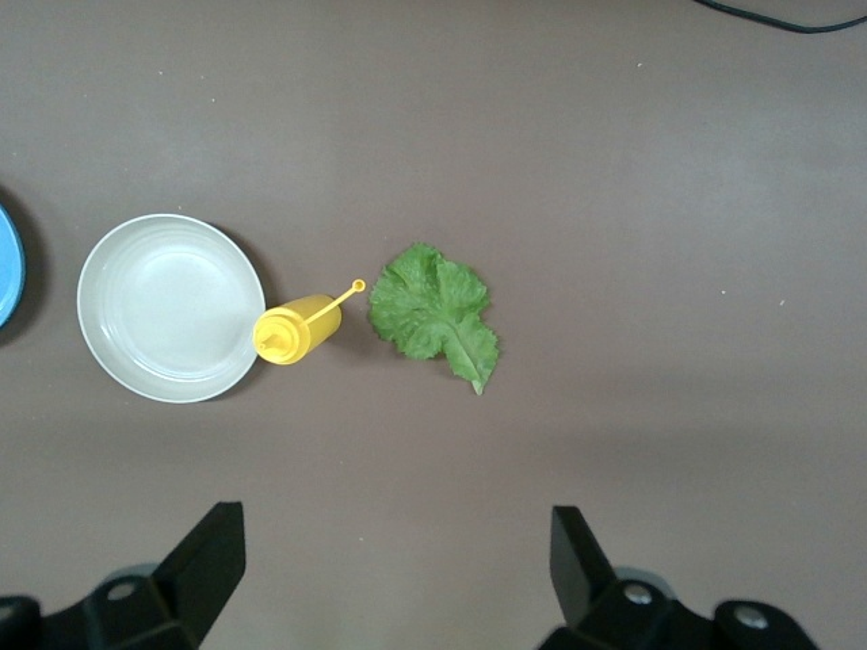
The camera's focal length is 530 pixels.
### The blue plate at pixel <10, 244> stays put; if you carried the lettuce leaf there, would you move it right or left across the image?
left

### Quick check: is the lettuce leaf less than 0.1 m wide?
no

